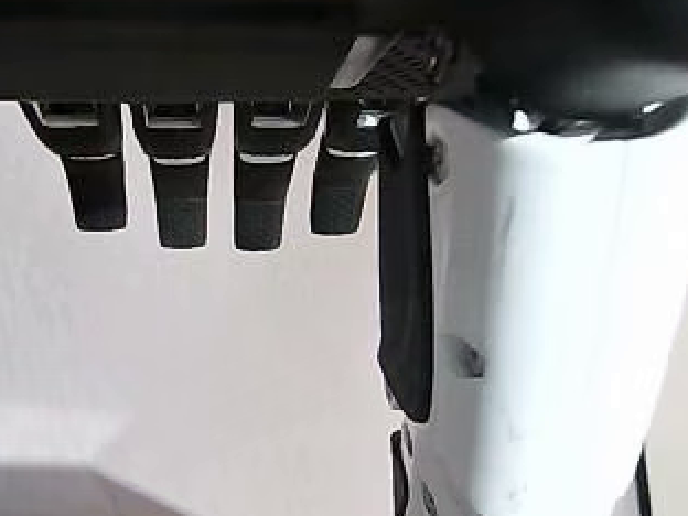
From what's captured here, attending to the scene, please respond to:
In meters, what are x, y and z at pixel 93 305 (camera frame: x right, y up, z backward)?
(-0.273, -0.052, -0.756)

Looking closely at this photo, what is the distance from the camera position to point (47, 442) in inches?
27.11

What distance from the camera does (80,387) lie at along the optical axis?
727 millimetres

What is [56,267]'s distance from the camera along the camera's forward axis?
0.730 m

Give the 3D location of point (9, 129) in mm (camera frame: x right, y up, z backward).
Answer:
(-348, 135, -717)

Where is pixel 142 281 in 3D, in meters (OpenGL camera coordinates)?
(-0.234, -0.028, -0.813)

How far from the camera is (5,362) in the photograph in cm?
66.9

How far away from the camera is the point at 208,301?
88.3 centimetres

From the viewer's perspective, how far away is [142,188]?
83.3 cm

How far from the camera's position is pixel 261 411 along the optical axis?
36.05 inches

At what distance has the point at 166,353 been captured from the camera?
0.820 meters

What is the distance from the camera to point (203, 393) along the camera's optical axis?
0.851 metres
